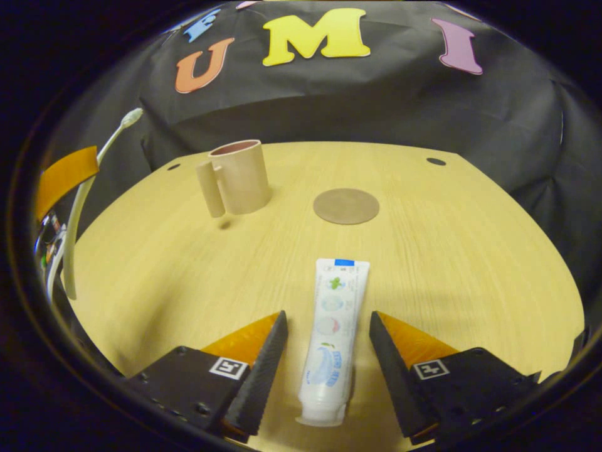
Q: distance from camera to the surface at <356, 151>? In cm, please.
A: The depth of the surface at <356, 151> is 50.3 centimeters.
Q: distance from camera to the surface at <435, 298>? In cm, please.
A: The depth of the surface at <435, 298> is 15.1 centimeters.
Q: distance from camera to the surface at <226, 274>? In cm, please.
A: The depth of the surface at <226, 274> is 21.0 centimeters.
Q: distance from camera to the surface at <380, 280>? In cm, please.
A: The depth of the surface at <380, 280> is 18.0 centimeters.
